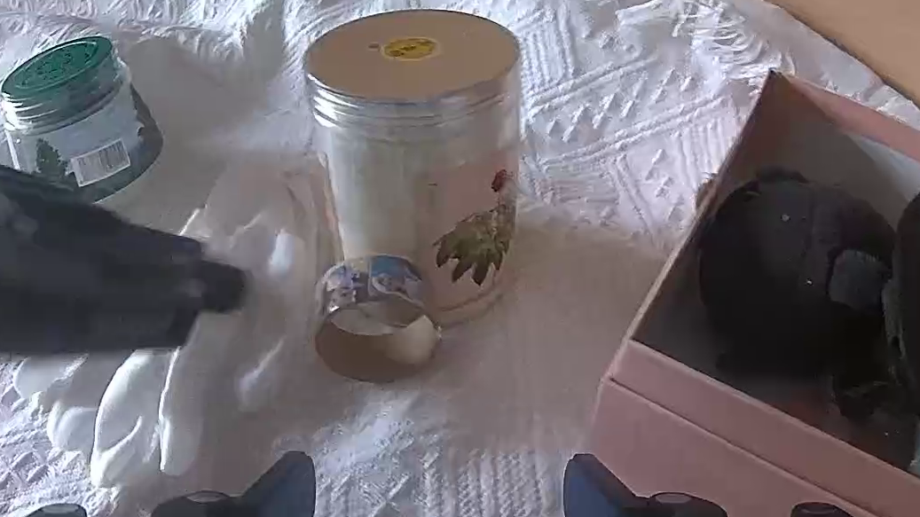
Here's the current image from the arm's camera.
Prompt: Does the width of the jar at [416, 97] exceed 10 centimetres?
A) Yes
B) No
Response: B) No

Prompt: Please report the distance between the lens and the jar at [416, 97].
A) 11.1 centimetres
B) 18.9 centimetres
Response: B) 18.9 centimetres

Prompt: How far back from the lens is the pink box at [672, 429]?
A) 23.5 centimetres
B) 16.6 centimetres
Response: B) 16.6 centimetres

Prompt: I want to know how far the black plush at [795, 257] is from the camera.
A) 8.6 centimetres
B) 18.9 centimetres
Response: B) 18.9 centimetres

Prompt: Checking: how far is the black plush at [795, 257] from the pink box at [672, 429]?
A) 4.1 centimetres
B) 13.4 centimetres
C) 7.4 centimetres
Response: C) 7.4 centimetres

